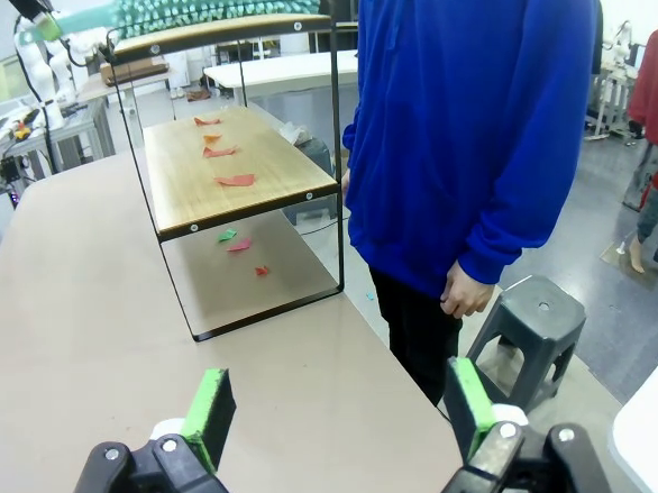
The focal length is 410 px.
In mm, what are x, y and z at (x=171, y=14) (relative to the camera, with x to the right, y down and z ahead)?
(-200, -300, 431)

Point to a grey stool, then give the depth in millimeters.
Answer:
(535, 316), 1074 millimeters

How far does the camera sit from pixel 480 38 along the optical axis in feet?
1.383

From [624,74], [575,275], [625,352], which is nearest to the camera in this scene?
[625,352]

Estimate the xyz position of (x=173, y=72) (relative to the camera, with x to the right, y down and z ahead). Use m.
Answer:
(-0.905, -1.026, 2.100)

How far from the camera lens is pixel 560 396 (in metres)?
1.260

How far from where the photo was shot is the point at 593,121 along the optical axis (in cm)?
370.4

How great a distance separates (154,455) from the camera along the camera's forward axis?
8.9 centimetres

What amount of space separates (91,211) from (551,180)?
0.849 metres

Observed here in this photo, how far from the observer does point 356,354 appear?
0.459 meters

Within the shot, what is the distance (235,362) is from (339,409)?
0.136m

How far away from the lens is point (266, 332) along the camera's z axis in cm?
49.0

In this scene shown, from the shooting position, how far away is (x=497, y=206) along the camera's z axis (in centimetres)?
50.9

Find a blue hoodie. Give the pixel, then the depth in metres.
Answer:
[467,125], 0.489 metres

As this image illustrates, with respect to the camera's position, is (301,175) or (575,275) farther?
(575,275)

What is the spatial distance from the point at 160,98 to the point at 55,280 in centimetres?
507.0

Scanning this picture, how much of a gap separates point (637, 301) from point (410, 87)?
190.1 centimetres

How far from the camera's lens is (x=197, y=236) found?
0.673m

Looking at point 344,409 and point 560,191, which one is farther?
point 560,191
